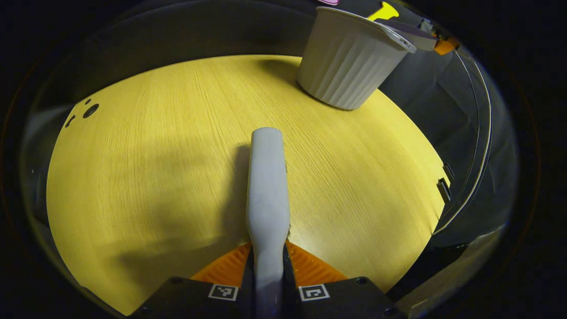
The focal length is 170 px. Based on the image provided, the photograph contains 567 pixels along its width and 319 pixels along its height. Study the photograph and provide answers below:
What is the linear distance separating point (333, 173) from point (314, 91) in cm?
20.6

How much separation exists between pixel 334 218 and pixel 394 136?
331 mm

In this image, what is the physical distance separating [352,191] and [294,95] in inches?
9.18

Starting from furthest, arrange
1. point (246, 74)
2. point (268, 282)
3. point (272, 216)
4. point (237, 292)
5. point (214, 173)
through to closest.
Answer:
point (246, 74), point (214, 173), point (272, 216), point (268, 282), point (237, 292)

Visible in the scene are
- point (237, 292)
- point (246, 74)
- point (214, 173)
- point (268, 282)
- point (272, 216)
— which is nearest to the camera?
point (237, 292)

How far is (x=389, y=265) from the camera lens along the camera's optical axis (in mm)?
175

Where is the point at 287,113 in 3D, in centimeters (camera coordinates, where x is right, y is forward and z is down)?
(0.8, 27.1, -8.9)

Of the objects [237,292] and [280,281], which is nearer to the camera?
[237,292]

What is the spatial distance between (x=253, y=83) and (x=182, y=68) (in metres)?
0.190

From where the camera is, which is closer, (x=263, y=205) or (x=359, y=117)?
(x=263, y=205)

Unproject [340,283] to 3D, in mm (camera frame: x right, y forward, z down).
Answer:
(33, 61, 74)

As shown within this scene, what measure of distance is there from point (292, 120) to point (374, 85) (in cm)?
20.2

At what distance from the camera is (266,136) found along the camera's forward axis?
158mm

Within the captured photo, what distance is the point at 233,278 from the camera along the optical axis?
0.228 ft

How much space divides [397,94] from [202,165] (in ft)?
2.714

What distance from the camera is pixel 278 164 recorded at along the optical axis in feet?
0.459

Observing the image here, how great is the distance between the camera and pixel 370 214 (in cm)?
21.4

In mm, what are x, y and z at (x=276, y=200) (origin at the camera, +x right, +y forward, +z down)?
(-5, 118, 34)

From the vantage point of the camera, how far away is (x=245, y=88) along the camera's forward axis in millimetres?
284

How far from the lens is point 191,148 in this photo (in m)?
0.185

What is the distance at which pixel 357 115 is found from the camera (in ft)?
1.145

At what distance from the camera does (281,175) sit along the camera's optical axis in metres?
0.135

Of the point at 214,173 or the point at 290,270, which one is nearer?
the point at 290,270
